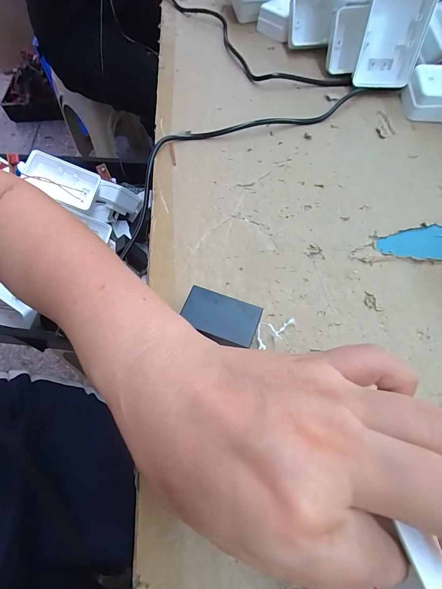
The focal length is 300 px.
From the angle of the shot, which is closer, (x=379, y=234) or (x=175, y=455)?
(x=175, y=455)

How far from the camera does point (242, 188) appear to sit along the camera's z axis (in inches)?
10.60

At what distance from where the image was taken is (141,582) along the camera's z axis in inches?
5.61

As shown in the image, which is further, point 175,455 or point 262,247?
point 262,247

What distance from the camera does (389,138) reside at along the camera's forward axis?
302 mm

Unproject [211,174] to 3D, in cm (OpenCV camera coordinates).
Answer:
(-0.9, -11.0, 27.8)

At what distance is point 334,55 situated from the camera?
354 millimetres

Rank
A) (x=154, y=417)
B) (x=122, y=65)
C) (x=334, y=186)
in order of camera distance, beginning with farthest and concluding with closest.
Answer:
(x=122, y=65)
(x=334, y=186)
(x=154, y=417)

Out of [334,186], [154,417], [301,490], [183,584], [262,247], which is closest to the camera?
[301,490]

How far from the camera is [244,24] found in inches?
16.78

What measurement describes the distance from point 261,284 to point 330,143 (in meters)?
0.177

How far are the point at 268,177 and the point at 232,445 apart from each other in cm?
23.9

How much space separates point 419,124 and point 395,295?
0.675 feet

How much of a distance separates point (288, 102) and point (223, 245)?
0.690 feet

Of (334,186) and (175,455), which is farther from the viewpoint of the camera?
(334,186)

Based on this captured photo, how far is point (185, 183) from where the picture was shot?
274 mm

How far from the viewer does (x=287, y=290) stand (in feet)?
0.722

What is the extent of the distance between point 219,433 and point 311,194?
0.742ft

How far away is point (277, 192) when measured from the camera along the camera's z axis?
266 mm

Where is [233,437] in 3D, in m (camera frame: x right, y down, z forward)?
(0.004, 0.046, 0.098)

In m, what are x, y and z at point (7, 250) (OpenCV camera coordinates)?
(-0.139, -0.029, 0.189)

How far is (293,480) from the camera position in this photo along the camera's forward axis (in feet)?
0.287

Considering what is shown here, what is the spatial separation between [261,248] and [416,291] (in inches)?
4.44
